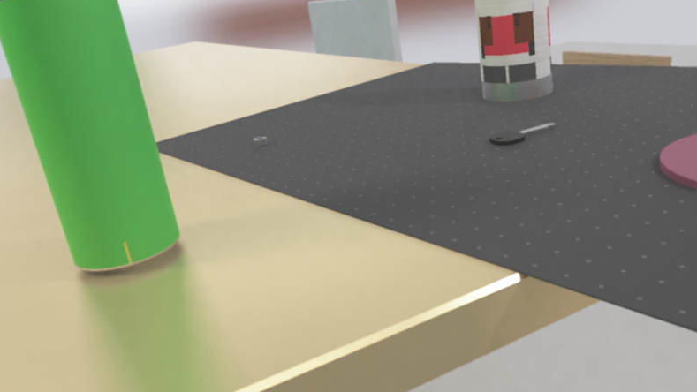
Which is more close to camera, the can near x=87, y=119 or the spot at x=178, y=180? Format: JSON -> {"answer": "can near x=87, y=119"}
depth from camera for the key near x=516, y=135
In inches, please. Format: JSON -> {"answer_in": 16.0}
Camera-to-spot at x=7, y=50 range (inches)? Format: JSON -> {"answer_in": 10.8}
